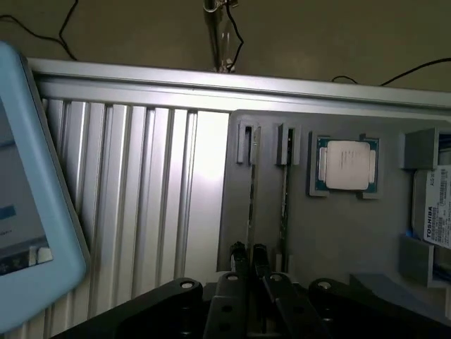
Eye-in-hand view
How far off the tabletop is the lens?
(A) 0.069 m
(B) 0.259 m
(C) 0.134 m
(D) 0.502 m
(B) 0.259 m
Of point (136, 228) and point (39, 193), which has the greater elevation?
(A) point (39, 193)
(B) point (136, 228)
(A) point (39, 193)
